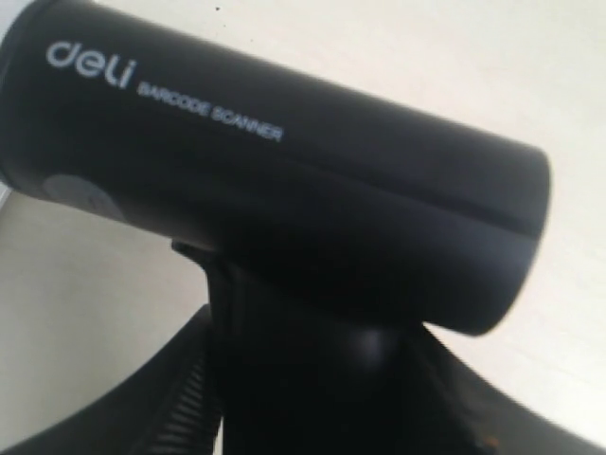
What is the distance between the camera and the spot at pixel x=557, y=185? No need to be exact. 8 in
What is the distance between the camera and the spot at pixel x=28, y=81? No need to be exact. 3 in
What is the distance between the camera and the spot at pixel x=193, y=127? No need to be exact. 3 in
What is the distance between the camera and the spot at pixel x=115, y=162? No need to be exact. 3 in
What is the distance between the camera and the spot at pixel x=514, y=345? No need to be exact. 7 in
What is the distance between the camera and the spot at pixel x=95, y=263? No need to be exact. 7 in
